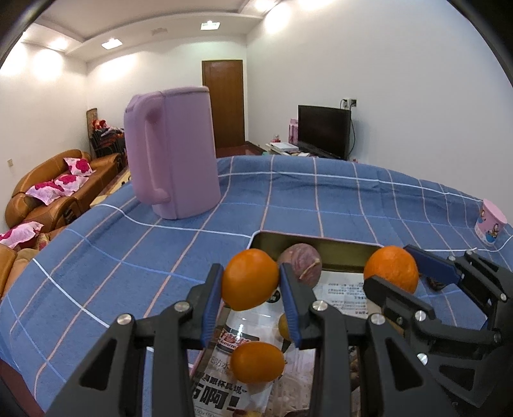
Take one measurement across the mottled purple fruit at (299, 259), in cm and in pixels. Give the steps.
Physical size ≈ 4.1 cm
Edges: (284, 250), (321, 273)
Size in pixels = sqrt((321 - 284)^2 + (273 - 250)^2) = 44 px
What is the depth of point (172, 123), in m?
0.242
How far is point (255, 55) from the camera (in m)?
2.772
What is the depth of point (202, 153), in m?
0.301
